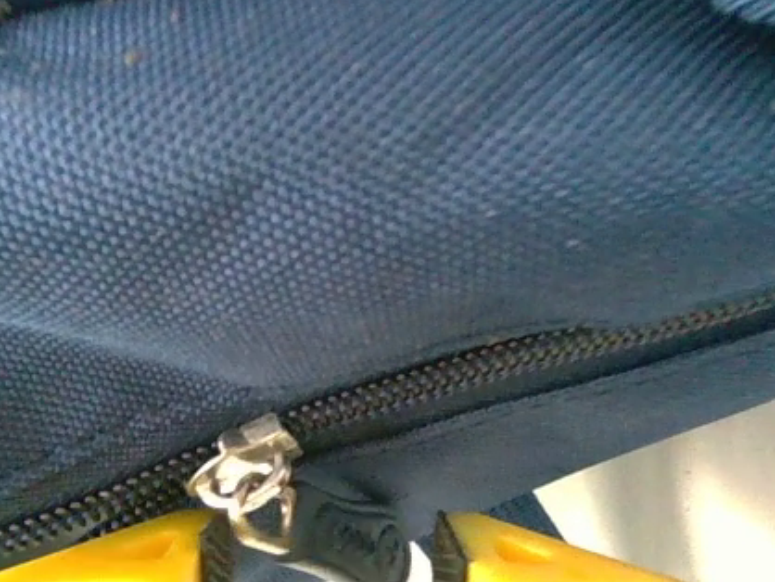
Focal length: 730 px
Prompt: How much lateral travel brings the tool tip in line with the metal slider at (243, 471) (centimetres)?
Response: Roughly 1.0 centimetres left for the metal slider at (243, 471).

